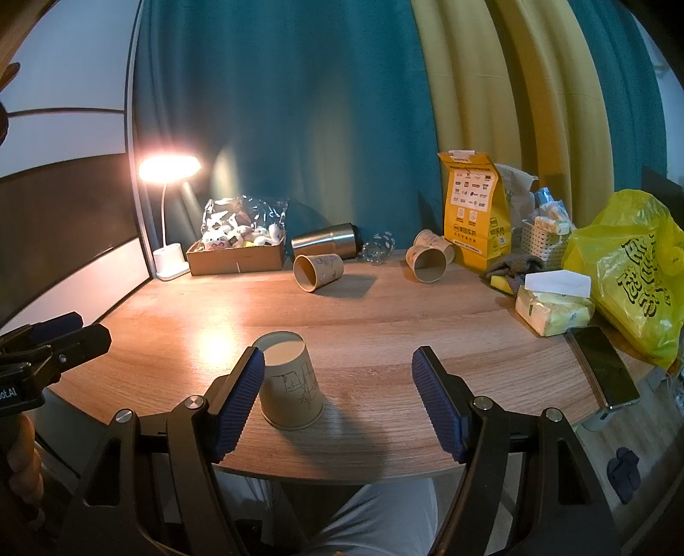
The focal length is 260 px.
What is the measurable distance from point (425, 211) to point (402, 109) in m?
0.287

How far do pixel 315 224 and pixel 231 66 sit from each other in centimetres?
51.8

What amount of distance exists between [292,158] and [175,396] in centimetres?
59.0

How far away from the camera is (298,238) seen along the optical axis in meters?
0.632

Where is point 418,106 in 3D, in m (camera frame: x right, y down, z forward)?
(0.208, -0.454, 0.554)

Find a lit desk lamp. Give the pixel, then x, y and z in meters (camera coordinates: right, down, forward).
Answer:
(170, 169), at (-0.423, -0.279, 0.521)

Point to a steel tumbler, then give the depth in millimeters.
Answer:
[327,242], 622 millimeters

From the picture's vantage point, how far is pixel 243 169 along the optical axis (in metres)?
0.616

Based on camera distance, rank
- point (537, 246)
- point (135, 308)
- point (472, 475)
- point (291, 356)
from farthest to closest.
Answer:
point (135, 308), point (537, 246), point (291, 356), point (472, 475)

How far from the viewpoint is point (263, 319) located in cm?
42.3

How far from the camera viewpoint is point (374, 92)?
0.535 m

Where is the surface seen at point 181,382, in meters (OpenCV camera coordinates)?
(-0.207, 0.134, 0.284)

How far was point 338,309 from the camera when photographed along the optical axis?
0.444 meters

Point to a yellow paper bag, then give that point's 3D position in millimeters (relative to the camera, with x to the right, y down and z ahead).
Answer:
(475,214), at (284, -137, 483)

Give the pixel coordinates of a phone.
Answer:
(603, 366)

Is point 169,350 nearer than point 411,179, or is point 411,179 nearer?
point 169,350

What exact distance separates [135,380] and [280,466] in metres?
0.254

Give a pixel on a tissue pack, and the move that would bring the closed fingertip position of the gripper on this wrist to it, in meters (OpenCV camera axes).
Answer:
(554, 308), offset (0.311, 0.004, 0.154)

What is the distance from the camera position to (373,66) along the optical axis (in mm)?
499

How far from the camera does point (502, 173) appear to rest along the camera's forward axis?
49.4 centimetres

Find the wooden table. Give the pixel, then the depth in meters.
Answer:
(385,308), 0.435 meters

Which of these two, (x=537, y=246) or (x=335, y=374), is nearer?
(x=335, y=374)

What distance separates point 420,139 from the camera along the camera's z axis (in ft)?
1.957
